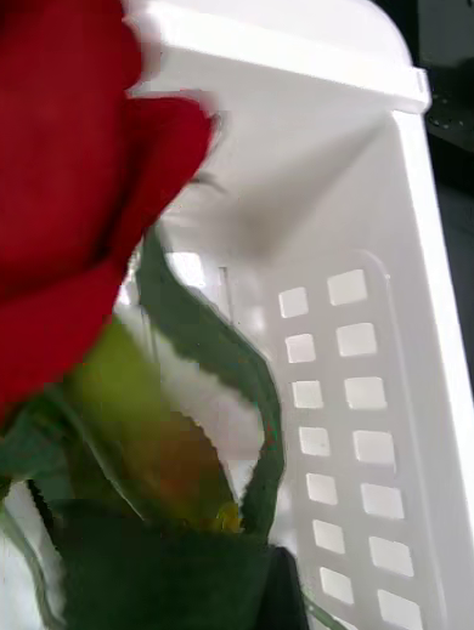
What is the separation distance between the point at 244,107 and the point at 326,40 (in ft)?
0.73

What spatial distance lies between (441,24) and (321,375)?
163.0 cm

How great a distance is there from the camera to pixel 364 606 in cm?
23.4

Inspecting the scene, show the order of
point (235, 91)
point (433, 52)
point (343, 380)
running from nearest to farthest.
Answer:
point (235, 91), point (343, 380), point (433, 52)

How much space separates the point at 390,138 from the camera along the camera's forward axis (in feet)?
0.67

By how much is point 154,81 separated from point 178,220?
4.07 inches

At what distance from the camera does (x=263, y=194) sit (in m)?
0.25

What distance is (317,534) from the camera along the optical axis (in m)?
0.26

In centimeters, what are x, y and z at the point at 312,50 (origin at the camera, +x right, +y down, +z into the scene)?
(2.7, -9.6, 17.5)

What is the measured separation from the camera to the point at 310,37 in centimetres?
34.8

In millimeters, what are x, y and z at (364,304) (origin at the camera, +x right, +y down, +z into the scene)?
(58, -5, 223)

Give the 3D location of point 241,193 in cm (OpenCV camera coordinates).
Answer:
(0.2, -6.3, 24.9)

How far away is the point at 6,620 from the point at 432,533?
0.18 meters

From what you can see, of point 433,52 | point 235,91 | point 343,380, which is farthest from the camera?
point 433,52

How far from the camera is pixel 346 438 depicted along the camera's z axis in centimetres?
23.6

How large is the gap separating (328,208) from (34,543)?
0.674 ft

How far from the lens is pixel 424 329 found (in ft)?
0.66

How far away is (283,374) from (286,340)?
0.02 meters

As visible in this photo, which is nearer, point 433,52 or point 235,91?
point 235,91

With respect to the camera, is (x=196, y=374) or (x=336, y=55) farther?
(x=196, y=374)

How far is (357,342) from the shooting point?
0.745 feet

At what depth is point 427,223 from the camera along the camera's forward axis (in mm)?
200

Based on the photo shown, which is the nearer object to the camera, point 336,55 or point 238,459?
point 336,55
